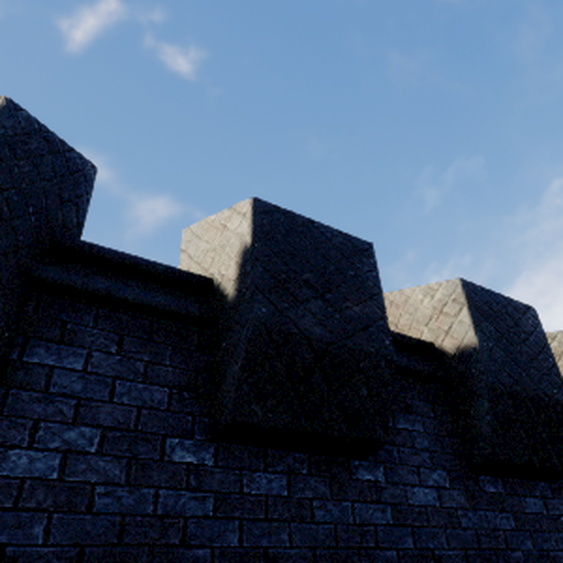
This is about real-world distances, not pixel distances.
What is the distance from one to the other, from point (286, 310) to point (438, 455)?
2.10 meters

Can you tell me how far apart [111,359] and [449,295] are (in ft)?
11.5

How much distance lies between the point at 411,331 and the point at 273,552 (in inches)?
120

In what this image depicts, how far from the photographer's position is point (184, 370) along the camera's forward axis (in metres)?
4.61

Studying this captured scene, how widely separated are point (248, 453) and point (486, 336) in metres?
2.73

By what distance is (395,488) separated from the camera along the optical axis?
5116mm

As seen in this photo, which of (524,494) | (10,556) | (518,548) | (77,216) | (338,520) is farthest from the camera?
(524,494)

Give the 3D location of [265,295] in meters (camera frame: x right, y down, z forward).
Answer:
(-0.07, 0.07, 4.62)

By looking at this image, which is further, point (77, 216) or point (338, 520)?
point (77, 216)

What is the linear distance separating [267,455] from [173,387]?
81 cm

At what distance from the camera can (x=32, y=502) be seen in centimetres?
376

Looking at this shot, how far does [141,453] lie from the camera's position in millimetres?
4179

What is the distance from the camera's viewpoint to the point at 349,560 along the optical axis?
459 centimetres

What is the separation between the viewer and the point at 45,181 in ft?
15.0

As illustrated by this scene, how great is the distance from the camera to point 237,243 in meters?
5.03

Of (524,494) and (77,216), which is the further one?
(524,494)

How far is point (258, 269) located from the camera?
471 centimetres

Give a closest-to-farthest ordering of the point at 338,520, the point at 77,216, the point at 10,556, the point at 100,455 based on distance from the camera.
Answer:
the point at 10,556, the point at 100,455, the point at 338,520, the point at 77,216

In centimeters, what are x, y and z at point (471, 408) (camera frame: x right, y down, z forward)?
(183, 118, 578)

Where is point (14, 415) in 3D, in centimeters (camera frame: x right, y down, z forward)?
(-139, 67, 390)

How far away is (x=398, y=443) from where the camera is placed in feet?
17.6

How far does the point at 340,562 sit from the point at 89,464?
5.92 ft
